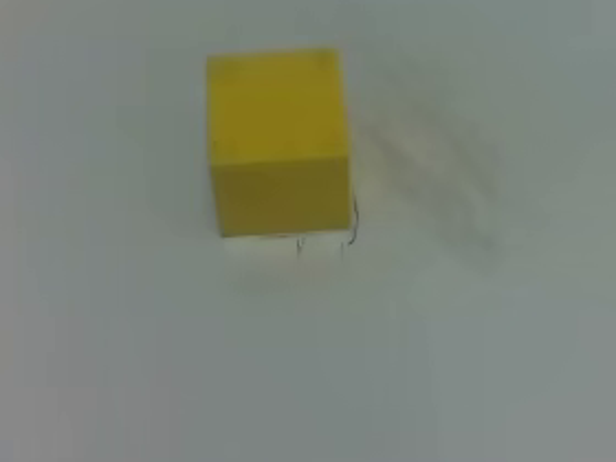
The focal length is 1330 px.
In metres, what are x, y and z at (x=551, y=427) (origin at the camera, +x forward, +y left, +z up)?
(0.355, -0.064, -0.052)

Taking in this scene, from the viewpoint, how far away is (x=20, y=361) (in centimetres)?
37.4

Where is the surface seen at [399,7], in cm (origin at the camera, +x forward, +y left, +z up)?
(43.3, -3.0, 7.3)

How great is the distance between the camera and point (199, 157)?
0.41 metres

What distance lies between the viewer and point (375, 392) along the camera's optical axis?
36.3 cm

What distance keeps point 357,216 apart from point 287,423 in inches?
2.61

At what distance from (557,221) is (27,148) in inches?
6.34

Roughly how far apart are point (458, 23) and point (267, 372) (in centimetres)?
13.6

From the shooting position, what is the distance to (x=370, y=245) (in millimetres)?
386

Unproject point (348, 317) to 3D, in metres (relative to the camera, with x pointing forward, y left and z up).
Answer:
(0.375, -0.011, -0.024)

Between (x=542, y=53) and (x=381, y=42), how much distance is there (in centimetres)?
5.1

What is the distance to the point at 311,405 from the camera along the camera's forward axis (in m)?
0.36

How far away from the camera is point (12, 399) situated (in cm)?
36.8

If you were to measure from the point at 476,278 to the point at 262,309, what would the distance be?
6.1cm

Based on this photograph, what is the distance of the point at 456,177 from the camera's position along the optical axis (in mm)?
397

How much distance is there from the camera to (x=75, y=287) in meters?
0.39

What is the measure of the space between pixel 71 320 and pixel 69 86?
82mm

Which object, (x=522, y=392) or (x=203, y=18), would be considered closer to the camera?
(x=522, y=392)

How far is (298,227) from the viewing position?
1.239 ft
